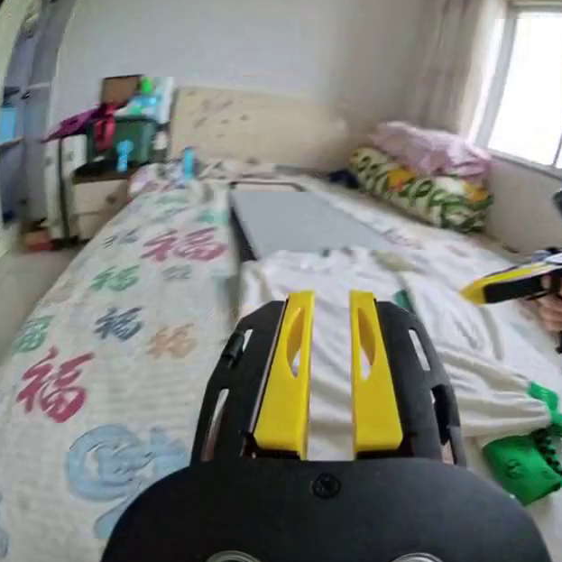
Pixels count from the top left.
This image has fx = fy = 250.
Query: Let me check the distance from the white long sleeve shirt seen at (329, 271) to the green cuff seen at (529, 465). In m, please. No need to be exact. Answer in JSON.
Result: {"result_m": 0.6}
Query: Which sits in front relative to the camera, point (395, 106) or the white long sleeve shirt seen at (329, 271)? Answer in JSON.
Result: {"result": "white long sleeve shirt seen at (329, 271)"}
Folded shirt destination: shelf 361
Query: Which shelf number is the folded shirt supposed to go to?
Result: Shelf 361.
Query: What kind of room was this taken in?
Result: A bedroom.
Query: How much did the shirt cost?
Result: The photo can't tell me that.
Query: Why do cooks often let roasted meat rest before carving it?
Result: Resting helps the meat hold on to its juices when it is cut.
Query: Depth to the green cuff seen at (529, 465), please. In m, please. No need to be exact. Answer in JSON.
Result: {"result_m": 0.2}
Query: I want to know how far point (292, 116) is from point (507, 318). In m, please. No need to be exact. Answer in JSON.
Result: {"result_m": 2.5}
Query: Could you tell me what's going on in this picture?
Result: A black and yellow gripper is held over a bed where a white shirt with green details is spread out, with another yellow-tipped gripper at the right.
